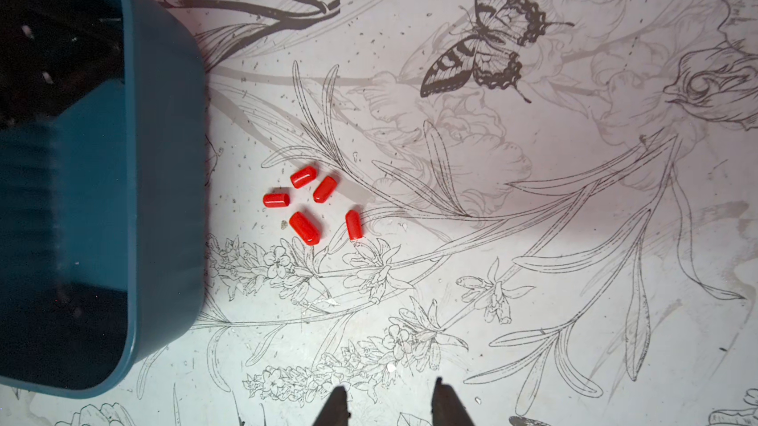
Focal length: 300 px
Question: how do i move the hand so it points straight at the teal storage box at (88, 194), left/right and up/down
Answer in mm. No need to be exact. Spell it out.
Answer: Two hundred forty-nine millimetres left and four millimetres up.

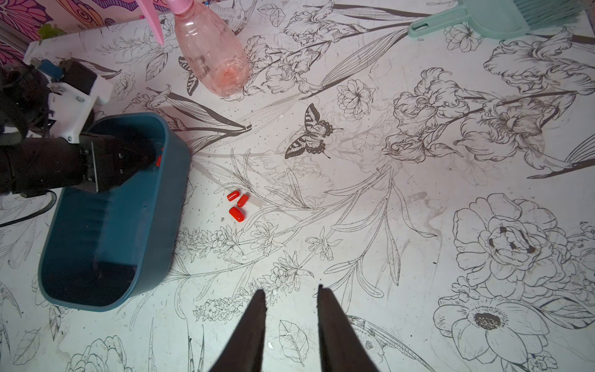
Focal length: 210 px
Question: how do i move the hand so it points straight at the green dustpan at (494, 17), left/right and up/down
Answer in mm. No need to be exact. Spell it out.
Answer: Two hundred seventy-eight millimetres right and one hundred forty-nine millimetres up.

